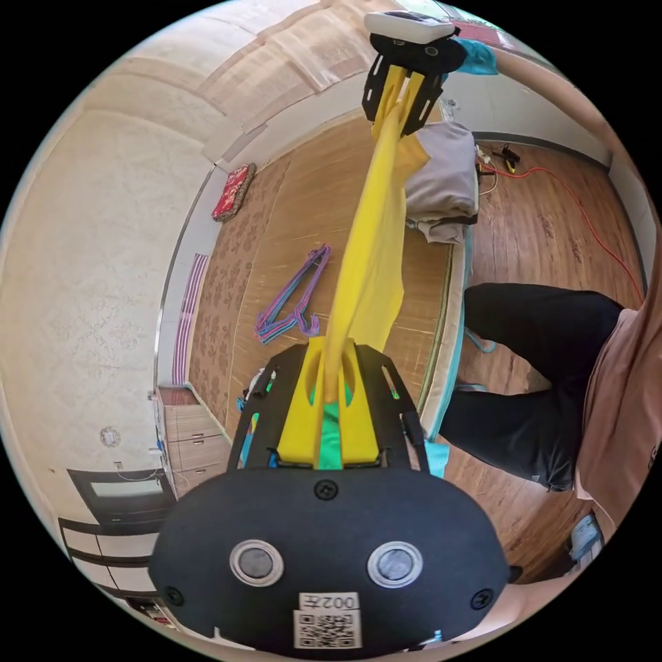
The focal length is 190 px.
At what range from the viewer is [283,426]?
2.73 inches

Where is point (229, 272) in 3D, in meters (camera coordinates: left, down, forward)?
(0.743, -0.454, 1.210)

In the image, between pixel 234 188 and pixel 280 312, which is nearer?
pixel 280 312

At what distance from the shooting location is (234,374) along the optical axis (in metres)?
1.001

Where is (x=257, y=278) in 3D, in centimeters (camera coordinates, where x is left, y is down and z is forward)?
(41.0, -31.0, 96.1)

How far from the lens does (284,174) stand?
1.003 m

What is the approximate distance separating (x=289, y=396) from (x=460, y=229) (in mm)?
578

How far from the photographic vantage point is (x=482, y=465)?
64.1cm

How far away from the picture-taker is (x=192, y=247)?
1.391 meters

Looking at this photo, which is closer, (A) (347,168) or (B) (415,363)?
(B) (415,363)

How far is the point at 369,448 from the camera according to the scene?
0.063m

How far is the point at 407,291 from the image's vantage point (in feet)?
1.639

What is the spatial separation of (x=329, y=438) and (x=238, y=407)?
618mm

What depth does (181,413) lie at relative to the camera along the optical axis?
1.222 meters

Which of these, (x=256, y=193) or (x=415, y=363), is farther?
(x=256, y=193)

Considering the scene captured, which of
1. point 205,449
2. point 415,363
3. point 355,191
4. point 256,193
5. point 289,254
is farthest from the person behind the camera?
point 205,449

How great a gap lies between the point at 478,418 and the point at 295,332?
0.644m

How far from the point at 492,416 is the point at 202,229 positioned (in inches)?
89.25

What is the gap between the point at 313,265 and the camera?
69.5 cm

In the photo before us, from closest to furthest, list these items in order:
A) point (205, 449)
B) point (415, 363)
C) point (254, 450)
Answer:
point (254, 450), point (415, 363), point (205, 449)

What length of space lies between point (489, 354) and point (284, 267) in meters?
1.051

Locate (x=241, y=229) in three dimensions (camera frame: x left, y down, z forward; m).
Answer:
(0.702, -0.801, 1.229)

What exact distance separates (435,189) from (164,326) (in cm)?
203.0
